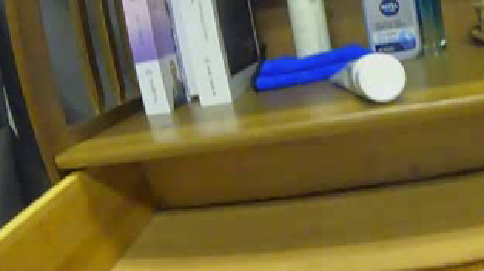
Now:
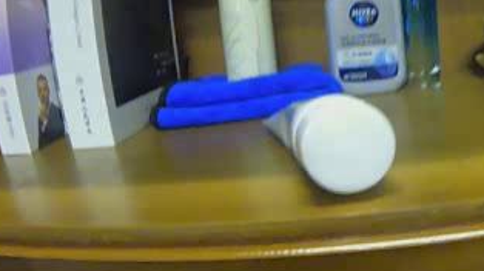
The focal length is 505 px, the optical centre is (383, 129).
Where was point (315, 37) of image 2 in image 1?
[356, 25]
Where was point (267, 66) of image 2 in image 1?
[325, 46]
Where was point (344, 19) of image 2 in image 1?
[376, 11]
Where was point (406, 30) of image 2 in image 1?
[419, 15]
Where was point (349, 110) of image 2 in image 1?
[381, 59]
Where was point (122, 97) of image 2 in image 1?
[233, 71]
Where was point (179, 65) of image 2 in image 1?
[259, 49]
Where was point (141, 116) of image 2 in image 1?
[244, 82]
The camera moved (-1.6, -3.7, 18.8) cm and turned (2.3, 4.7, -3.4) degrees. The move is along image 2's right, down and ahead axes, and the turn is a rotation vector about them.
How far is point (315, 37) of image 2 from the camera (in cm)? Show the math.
Same point in image 1: (356, 25)
Lens distortion: too large to triangulate
Estimated depth ≈ 48.9 cm
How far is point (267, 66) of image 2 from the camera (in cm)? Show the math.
Same point in image 1: (325, 46)
Lens distortion: too large to triangulate
Estimated depth ≈ 39.8 cm
